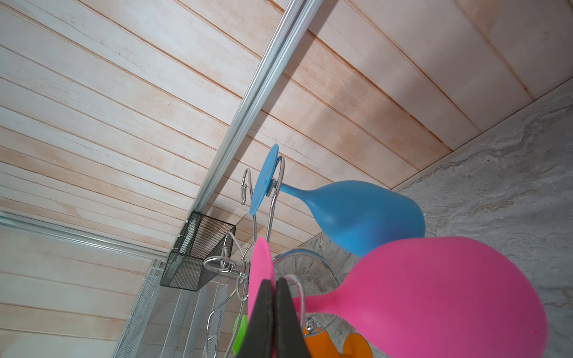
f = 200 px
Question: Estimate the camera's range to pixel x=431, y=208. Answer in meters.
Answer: Around 0.377 m.

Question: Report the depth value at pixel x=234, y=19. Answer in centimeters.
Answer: It's roughly 28.3 cm from the lens.

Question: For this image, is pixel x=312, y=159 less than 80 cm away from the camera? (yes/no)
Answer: Yes

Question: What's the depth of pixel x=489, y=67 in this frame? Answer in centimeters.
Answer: It's about 29.6 cm away.

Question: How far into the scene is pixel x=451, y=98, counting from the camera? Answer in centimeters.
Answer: Close to 33.2 cm.

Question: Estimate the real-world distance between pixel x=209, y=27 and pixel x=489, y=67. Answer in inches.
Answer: Close to 16.4 in.

